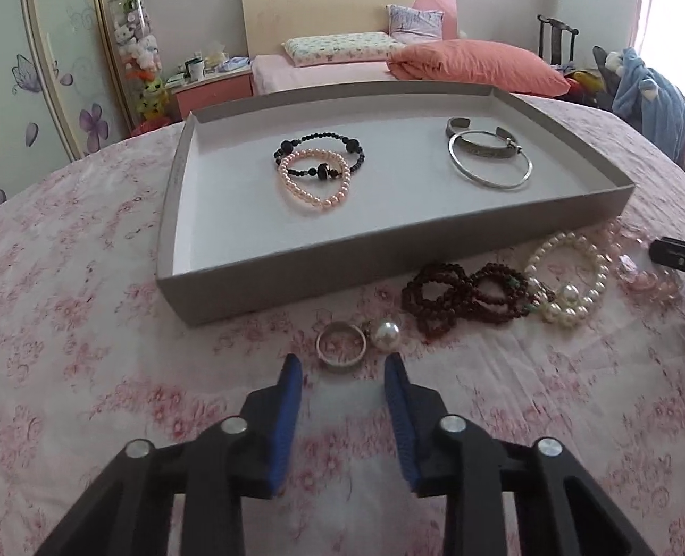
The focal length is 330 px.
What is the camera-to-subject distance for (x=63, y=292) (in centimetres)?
15.6

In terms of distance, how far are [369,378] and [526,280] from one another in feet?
0.311

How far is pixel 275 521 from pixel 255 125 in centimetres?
28.5

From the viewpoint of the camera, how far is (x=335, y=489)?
0.097 metres

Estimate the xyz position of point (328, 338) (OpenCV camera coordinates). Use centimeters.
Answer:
(-0.6, 2.6, 13.8)

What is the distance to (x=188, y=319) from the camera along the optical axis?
0.445 ft

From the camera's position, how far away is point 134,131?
4.933ft

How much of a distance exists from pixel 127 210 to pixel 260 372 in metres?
0.177

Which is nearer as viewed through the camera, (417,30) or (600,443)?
(600,443)

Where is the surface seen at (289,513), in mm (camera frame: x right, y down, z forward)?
(-19, 82, 91)

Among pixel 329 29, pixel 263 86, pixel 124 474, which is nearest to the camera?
pixel 124 474

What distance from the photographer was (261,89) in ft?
4.438

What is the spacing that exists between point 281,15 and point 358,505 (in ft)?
7.273

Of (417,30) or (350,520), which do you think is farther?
(417,30)

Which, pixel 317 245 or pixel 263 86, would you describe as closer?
pixel 317 245

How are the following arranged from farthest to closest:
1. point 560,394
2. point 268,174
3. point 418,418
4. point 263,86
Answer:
point 263,86
point 268,174
point 560,394
point 418,418

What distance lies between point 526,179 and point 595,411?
6.84 inches

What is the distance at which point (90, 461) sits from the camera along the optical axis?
0.094m

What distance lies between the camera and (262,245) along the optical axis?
0.568ft

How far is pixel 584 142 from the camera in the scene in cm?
21.3

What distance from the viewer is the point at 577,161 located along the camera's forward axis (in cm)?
22.6

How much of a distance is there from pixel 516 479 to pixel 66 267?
269 mm

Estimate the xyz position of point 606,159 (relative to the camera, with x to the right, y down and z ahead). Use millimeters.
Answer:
(223, -102, 196)
